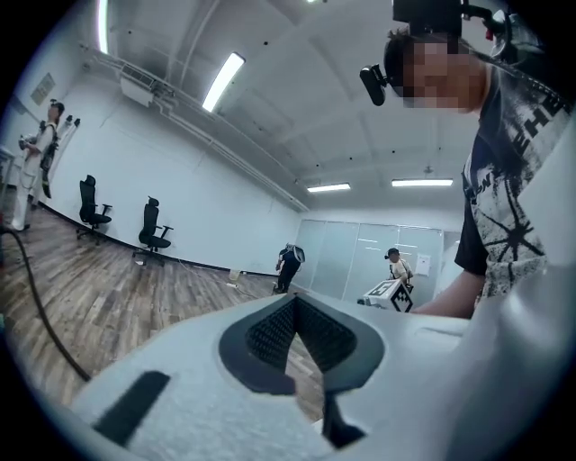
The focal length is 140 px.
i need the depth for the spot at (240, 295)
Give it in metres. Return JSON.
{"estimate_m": 2.248}
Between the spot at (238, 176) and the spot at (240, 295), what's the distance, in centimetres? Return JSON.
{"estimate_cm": 305.2}
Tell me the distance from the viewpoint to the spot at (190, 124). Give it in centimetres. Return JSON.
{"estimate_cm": 200.4}
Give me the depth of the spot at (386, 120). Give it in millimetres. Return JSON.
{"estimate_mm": 1907}
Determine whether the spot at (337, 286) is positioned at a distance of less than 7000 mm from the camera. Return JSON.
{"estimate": true}
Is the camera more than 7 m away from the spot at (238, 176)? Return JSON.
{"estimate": false}
